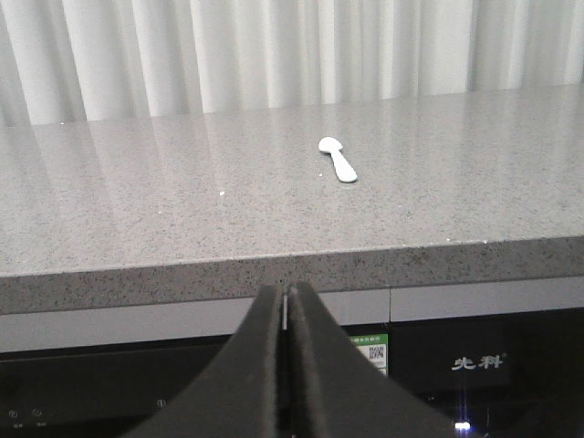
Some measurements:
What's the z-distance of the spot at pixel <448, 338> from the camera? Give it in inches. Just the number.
17.4
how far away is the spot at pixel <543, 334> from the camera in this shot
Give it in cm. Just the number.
44.2
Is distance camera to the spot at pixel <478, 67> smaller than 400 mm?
No.
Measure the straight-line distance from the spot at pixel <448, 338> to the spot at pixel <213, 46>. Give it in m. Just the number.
0.757
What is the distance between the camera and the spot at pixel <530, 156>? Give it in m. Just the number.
0.571
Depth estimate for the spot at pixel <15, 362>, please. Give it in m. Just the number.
0.440
